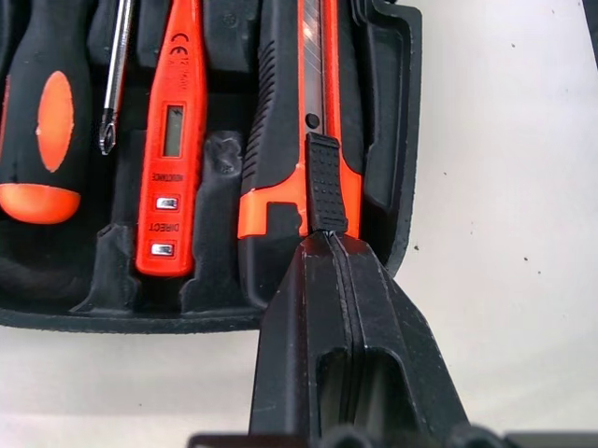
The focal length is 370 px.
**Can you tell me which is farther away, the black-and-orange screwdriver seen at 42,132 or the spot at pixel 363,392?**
The black-and-orange screwdriver seen at 42,132, it's more distant.

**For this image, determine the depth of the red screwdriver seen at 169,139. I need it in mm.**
Roughly 113 millimeters.

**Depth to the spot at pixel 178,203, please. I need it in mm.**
Somewhere near 109 millimeters.

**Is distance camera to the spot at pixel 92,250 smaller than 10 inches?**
yes

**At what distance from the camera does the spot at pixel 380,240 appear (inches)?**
Roughly 4.5 inches from the viewpoint.

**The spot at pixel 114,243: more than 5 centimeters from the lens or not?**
yes

